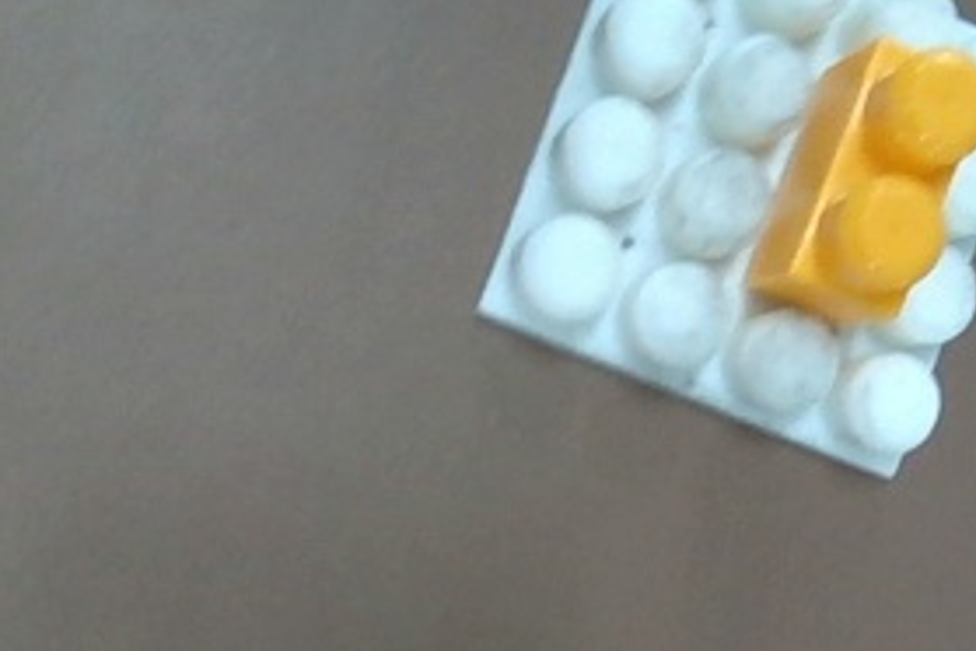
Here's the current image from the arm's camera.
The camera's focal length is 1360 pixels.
- How long is the yellow block seen at x=855, y=229 at its longest point (metres)?
- Approximately 0.067 m.
- Distance of the yellow block seen at x=855, y=229 from the lens (metres)?
- Approximately 0.321 m.
